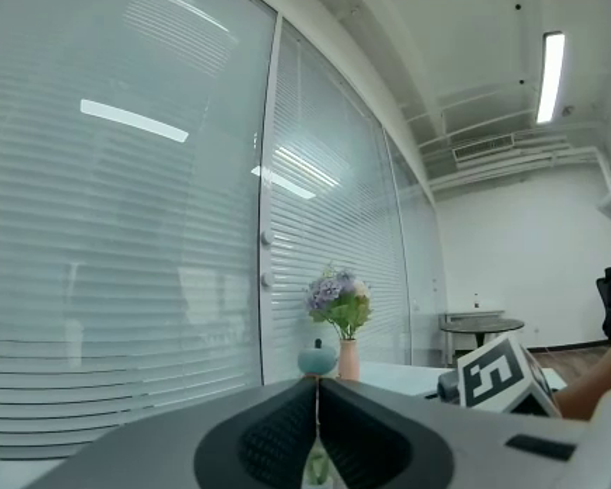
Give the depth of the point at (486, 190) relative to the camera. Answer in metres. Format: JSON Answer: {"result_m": 2.77}
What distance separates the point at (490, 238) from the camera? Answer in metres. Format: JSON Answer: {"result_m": 2.61}
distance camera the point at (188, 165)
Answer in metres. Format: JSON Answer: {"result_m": 0.39}
